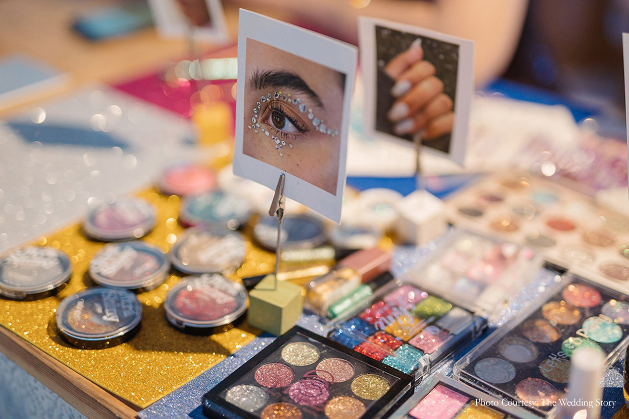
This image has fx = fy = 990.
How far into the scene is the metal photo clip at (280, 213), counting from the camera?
0.618 m
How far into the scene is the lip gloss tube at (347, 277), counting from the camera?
0.653 m
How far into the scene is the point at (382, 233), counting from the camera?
0.714 m
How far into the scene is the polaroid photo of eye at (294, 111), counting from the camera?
0.586 m
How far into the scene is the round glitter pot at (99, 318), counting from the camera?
0.621 m
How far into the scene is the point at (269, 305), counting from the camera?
0.617 m
